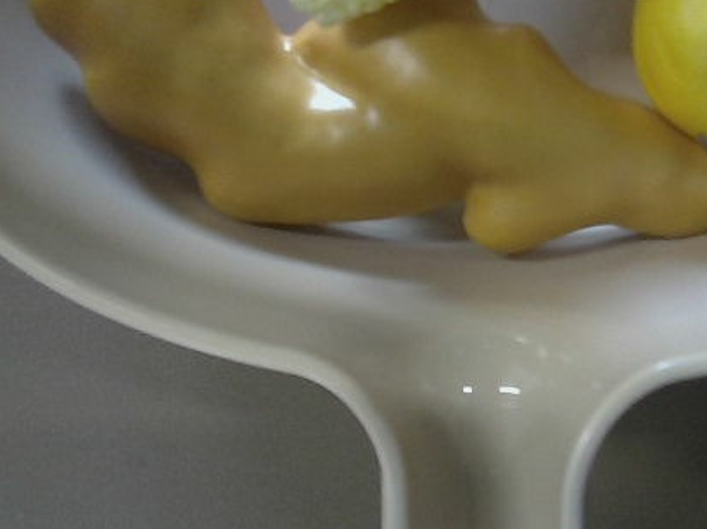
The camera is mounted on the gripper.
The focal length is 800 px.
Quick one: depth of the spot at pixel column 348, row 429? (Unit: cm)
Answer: approximately 18.6 centimetres
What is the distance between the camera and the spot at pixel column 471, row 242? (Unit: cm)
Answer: approximately 16.3 centimetres
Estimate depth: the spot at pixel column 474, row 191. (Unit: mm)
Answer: approximately 146 millimetres
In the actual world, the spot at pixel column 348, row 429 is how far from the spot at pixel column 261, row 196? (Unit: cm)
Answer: approximately 6.4 centimetres
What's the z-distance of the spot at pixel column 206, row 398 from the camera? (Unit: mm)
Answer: approximately 191 millimetres
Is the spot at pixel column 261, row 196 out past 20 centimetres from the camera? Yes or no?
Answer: no
